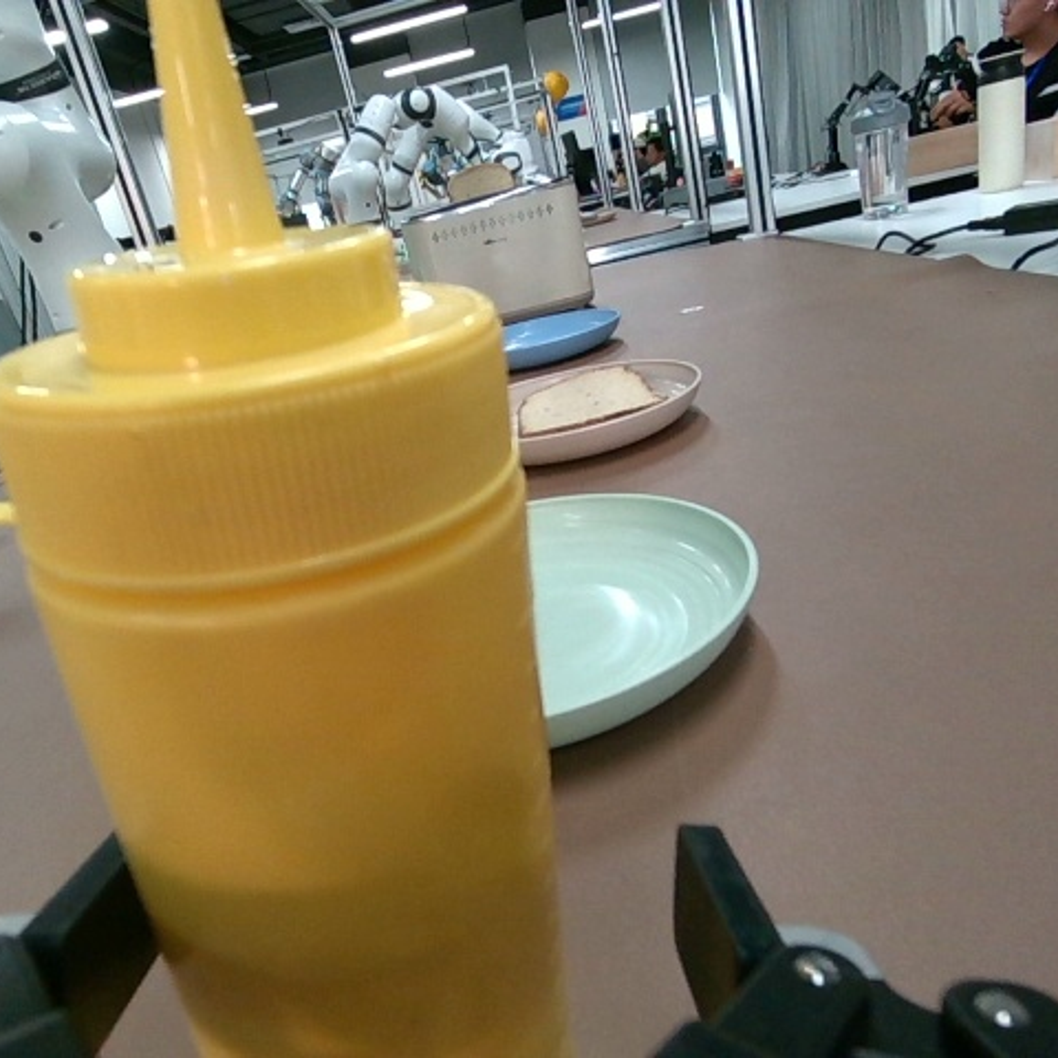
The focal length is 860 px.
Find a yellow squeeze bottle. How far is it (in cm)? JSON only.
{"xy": [267, 486], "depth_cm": 8.7}
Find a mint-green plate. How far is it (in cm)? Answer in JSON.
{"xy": [644, 578], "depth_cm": 37.8}
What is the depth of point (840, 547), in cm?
37.6
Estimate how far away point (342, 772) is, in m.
0.100
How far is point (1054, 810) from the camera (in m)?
0.215
